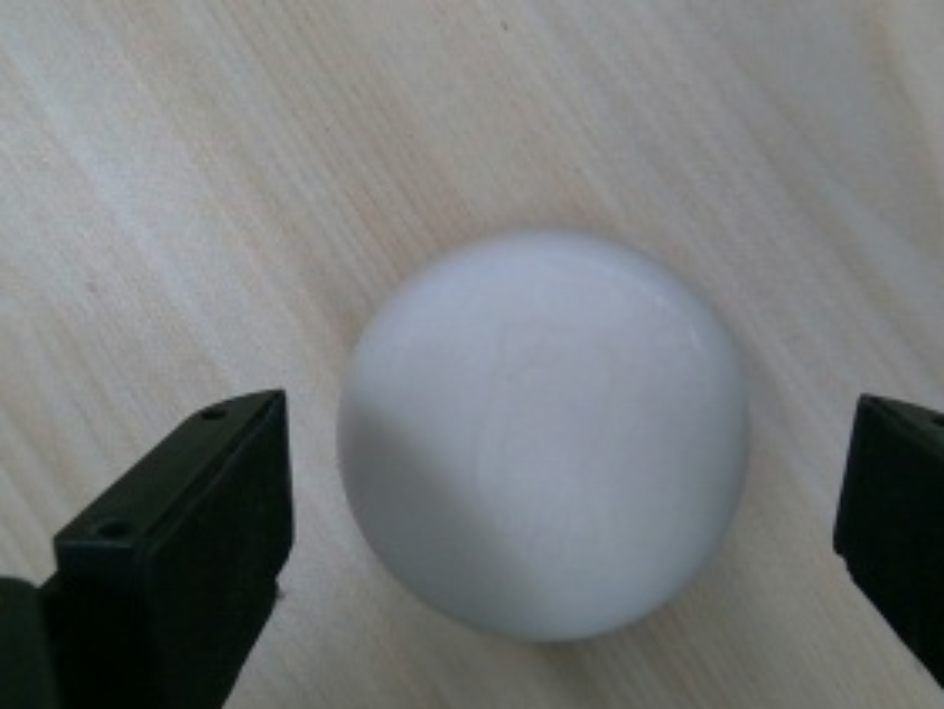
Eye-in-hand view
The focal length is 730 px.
<question>How far does the white ball lie from the point of view of this shot? I need it in m. A rough figure will do. Number only.</question>
<answer>0.11</answer>
<question>To grasp the white ball, what opening width is needed? I need it in m. A rough figure will do. Number only.</question>
<answer>0.06</answer>
